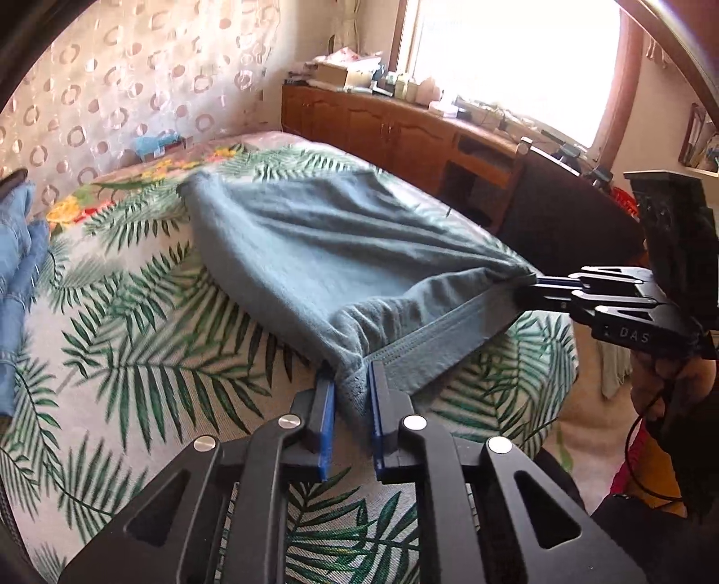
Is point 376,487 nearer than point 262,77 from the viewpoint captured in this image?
Yes

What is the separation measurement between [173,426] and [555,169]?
2.616 feet

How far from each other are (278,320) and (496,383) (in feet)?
0.48

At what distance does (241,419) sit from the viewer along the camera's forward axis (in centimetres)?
13.0

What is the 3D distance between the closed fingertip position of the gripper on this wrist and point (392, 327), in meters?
0.03

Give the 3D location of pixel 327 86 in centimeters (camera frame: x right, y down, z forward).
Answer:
(-16.5, -138.2, 137.7)

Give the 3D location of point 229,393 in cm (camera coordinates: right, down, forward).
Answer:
(-6.9, 5.1, 13.8)

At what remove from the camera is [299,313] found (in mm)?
136

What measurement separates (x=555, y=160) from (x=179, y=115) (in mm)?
2057

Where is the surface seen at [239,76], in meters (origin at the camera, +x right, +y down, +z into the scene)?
(-0.788, -1.567, 1.317)

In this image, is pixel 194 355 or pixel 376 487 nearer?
pixel 376 487

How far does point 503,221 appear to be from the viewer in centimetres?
70.8

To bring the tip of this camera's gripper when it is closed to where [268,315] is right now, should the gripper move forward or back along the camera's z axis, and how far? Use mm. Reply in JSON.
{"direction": "forward", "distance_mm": 22}

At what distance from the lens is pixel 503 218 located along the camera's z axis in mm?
705

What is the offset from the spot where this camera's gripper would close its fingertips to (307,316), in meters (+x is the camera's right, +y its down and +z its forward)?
(-0.022, -0.028, 0.003)

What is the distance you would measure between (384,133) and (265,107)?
107.1 centimetres

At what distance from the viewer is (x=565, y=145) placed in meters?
0.83

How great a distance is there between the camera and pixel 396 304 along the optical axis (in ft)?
0.50

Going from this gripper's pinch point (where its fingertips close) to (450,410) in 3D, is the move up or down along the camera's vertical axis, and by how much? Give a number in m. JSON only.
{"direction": "down", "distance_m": 0.029}

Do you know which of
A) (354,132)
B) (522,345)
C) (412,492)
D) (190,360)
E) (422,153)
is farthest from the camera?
(354,132)

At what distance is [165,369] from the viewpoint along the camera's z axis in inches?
5.45

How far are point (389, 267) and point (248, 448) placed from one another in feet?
0.55

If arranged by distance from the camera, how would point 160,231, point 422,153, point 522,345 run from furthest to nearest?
point 422,153
point 160,231
point 522,345

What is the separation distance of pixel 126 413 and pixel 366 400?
14.2 centimetres

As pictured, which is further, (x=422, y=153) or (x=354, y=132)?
(x=354, y=132)

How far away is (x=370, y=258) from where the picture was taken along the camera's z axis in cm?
21.3

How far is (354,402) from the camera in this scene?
10.2cm
